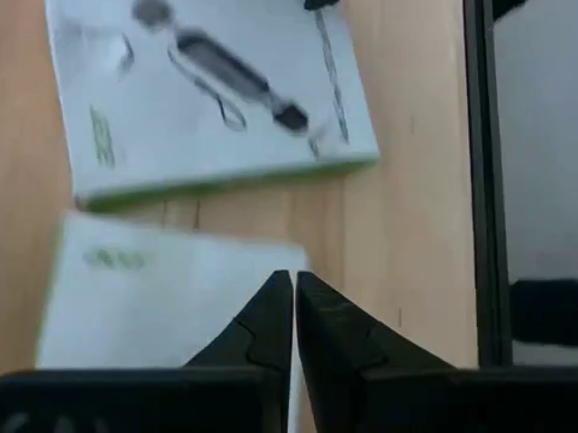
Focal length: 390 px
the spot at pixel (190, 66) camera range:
14.7 cm.
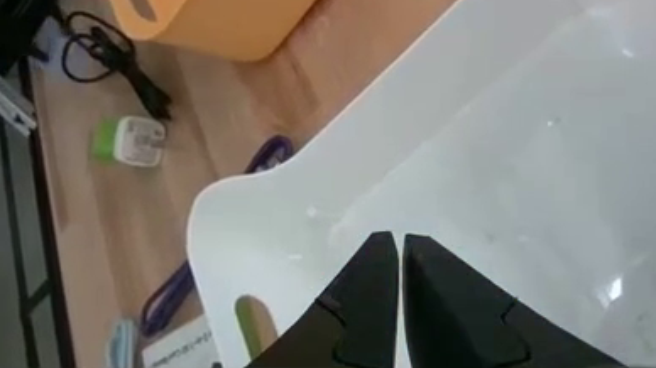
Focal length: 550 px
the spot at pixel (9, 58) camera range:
57.8 cm.
